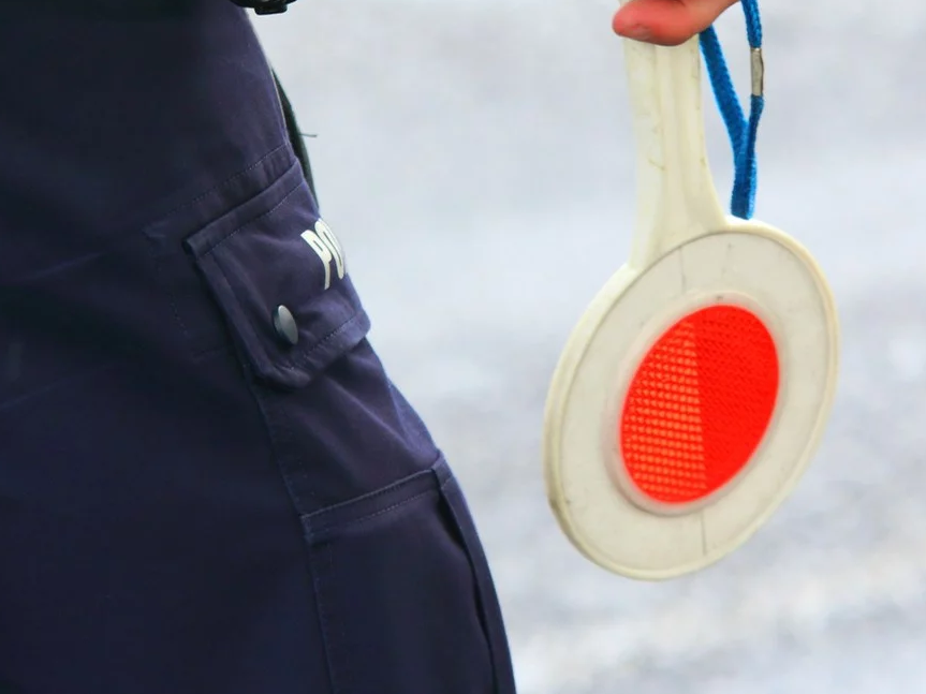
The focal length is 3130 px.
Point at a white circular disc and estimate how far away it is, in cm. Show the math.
Position in the image: (610, 377)
Opposite edges: (593, 560), (787, 236)
Size in pixels = sqrt((787 - 593)^2 + (560 - 236)^2) = 378 px
Physical size: about 15.9 cm
Distance from the camera = focal length * physical size / size in pixels = 3130 * 15.9 / 378 = 131.7 cm
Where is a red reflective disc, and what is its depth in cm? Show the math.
Position in the image: (700, 404)
Opposite edges: (651, 498), (748, 310)
Size in pixels = sqrt((748 - 651)^2 + (498 - 310)^2) = 212 px
Physical size: about 8.9 cm
Distance from the camera = focal length * physical size / size in pixels = 3130 * 8.9 / 212 = 131.4 cm
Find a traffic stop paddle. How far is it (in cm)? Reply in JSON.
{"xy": [693, 336], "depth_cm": 131.5}
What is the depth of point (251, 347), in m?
1.121
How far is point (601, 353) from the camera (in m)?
1.284
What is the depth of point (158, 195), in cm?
112.3
